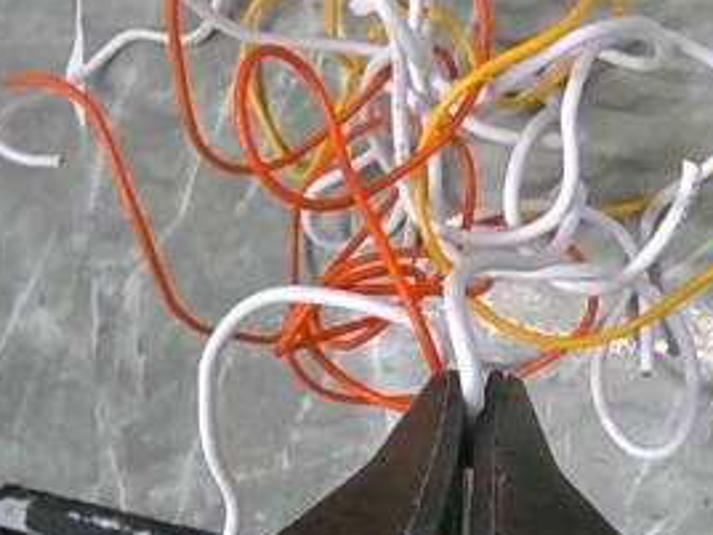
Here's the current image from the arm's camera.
(1) How far from the camera would you say the point at (655, 456) is?
Solution: ~0.21 meters.
(2) Guess how far the point at (541, 461) is from the lens.
Solution: ~0.11 meters.
(3) Would you say the point at (65, 195) sits under 0.13 meters away from the camera?
Solution: No.
(4) Depth-wise, which is further back, the point at (131, 347) or the point at (325, 107)?
Solution: The point at (131, 347).
(5) Need depth of the point at (490, 336) from the camera.
Solution: ~0.23 meters.
